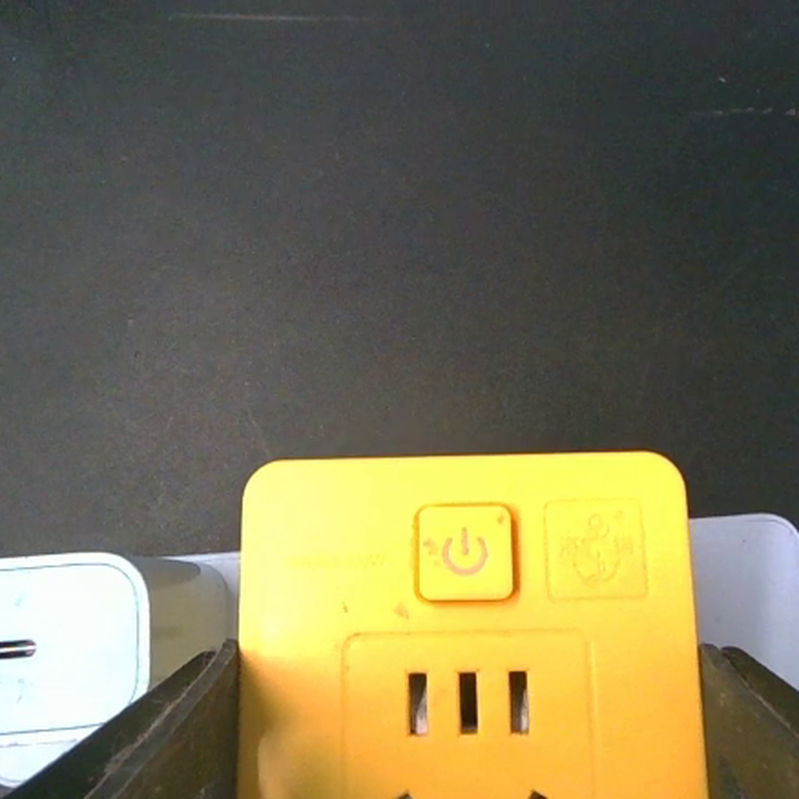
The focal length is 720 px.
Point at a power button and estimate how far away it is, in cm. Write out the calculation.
Location: (466, 539)
Opposite edges: (418, 552), (511, 552)
Size in the image = 511 − 418 = 93 px
Real size ≈ 1.2 cm
Distance from the camera = focal length × real size / size in the image = 720 × 1.2 / 93 = 9.3 cm
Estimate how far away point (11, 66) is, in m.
0.212
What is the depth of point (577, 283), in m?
0.195
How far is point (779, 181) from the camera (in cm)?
20.3
